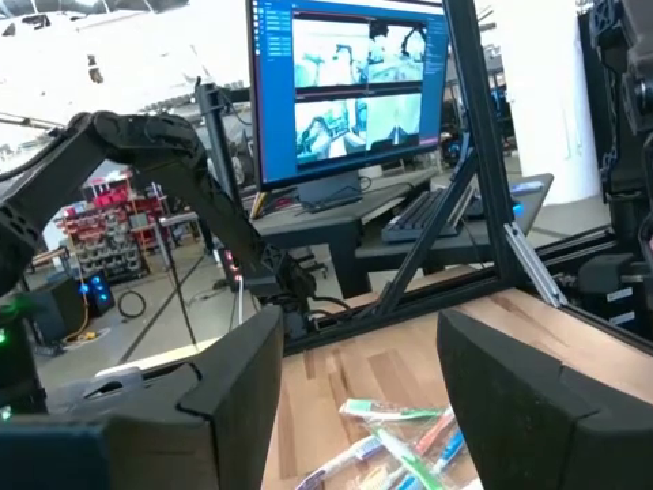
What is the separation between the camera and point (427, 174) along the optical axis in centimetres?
140.3

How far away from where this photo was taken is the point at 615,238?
0.761 metres

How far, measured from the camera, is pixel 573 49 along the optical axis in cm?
365.2

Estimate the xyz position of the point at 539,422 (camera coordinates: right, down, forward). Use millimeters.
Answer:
(32, 27, 66)

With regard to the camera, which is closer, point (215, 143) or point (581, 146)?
point (215, 143)

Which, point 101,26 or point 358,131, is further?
point 101,26

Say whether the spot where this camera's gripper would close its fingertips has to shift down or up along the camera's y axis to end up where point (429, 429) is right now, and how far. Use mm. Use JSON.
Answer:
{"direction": "down", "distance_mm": 163}

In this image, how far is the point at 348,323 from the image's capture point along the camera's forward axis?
71.0cm

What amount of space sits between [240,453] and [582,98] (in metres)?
4.456

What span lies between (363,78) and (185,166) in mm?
697

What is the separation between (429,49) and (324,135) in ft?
1.449

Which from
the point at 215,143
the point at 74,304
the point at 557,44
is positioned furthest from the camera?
the point at 74,304

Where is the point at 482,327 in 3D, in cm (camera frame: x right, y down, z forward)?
(3.3, 1.7, 9.3)

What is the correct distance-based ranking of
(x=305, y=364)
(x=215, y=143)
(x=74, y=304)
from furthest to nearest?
1. (x=74, y=304)
2. (x=215, y=143)
3. (x=305, y=364)

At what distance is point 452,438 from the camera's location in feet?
1.343

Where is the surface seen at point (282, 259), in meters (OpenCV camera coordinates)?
(-0.068, 0.022, 0.680)

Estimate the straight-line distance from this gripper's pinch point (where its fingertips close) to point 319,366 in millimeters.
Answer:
545

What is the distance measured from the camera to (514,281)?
71.8cm

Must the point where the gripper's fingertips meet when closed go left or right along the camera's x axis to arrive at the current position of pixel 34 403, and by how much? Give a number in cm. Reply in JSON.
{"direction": "left", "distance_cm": 25.3}

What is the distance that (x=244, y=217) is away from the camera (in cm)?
62.6

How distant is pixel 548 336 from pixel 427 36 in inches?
37.64

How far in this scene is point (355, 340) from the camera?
2.252ft

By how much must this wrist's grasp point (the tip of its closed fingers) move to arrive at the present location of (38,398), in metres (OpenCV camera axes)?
(-0.253, 0.110, 0.256)

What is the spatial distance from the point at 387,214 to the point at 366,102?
0.947 ft

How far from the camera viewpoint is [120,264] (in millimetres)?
4844

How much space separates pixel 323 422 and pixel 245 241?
0.271 metres
